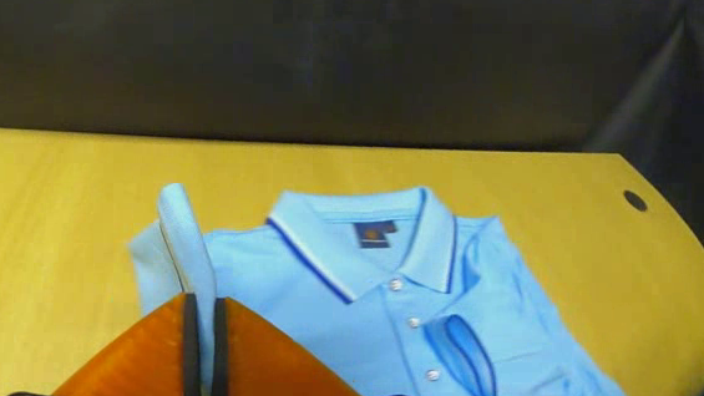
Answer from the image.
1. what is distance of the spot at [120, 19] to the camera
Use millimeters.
That's 240 millimeters.
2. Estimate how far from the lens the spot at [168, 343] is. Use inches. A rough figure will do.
4 inches or so.
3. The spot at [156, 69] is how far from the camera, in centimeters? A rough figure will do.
That's 28 centimeters.
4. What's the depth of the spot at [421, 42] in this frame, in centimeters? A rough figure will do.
The camera is 34 centimeters from the spot at [421, 42].
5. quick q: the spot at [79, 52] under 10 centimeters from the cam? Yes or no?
no
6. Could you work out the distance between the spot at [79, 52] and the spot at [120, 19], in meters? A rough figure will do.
It's about 0.05 meters.
